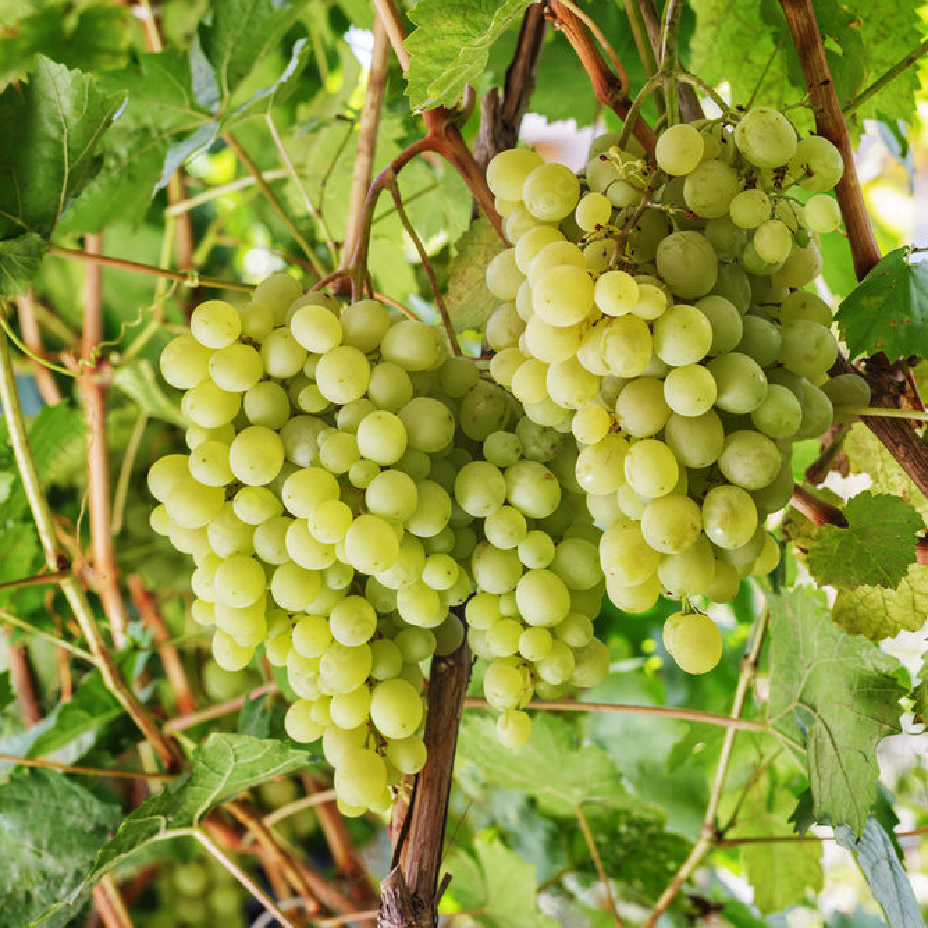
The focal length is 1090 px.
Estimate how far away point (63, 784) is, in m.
0.633
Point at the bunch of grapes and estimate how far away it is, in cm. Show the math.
Position in the image: (674, 345)
Opposite edges: (665, 132), (690, 671)
Size in pixels = √((690 - 665)² + (671 - 132)²) = 540 px
Actual size ≈ 19.5 cm
Depth = focal length · actual size / size in pixels = 1090 · 19.5 / 540 = 39.4 cm
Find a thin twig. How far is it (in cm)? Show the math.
Position in the image: (636, 711)
Opposite edges: (466, 700), (770, 728)
Size in pixels = √((770 - 466)² + (728 - 700)²) = 305 px
Actual size ≈ 15.7 cm
Depth = focal length · actual size / size in pixels = 1090 · 15.7 / 305 = 56.1 cm
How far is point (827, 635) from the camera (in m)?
0.506
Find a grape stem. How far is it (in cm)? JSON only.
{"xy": [899, 415], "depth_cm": 43.4}
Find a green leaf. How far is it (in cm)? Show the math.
Position in the image: (194, 797)
Opposite edges: (60, 906), (285, 742)
Size in pixels = √((285 - 60)² + (906 - 742)²) = 278 px
Actual size ≈ 13.4 cm
Depth = focal length · actual size / size in pixels = 1090 · 13.4 / 278 = 52.5 cm
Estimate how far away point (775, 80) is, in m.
0.536
